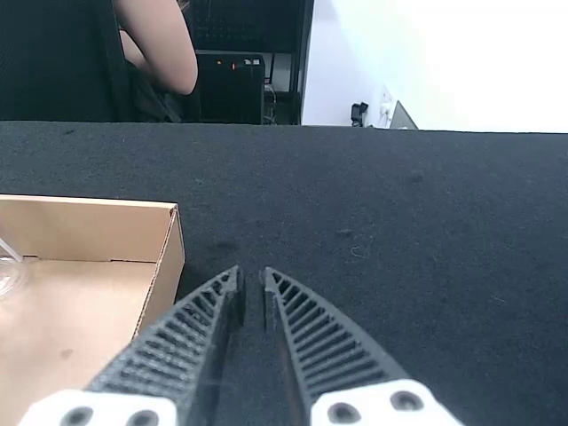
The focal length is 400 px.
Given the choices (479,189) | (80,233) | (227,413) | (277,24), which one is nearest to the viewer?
(227,413)

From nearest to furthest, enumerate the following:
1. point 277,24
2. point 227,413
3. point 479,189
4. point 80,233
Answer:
point 227,413, point 80,233, point 479,189, point 277,24

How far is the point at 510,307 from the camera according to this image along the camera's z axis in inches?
9.83

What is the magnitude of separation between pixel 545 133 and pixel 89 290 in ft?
1.385

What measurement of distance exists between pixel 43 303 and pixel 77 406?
19.6 cm

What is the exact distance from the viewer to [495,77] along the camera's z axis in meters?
0.750

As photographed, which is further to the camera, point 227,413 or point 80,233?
point 80,233

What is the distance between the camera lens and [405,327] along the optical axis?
238mm

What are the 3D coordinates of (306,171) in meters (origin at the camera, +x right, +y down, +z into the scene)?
(0.024, -0.031, 0.346)

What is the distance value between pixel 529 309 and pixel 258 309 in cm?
16.6

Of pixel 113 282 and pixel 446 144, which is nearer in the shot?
pixel 113 282

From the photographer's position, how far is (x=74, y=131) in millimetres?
388

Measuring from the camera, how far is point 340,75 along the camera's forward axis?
132.4 centimetres

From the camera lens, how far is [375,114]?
1287 millimetres

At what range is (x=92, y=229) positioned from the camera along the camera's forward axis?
0.253m

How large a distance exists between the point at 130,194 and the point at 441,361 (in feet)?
0.816

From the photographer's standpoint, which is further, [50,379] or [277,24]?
[277,24]

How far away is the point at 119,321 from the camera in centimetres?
23.1

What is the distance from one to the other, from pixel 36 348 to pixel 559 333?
297 millimetres

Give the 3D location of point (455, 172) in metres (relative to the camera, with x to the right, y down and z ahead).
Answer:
(0.152, -0.030, 0.348)

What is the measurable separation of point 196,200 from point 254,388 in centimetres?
15.6

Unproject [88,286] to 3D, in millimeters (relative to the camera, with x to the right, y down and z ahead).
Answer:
(-117, 48, 249)

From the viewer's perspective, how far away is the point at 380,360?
91mm
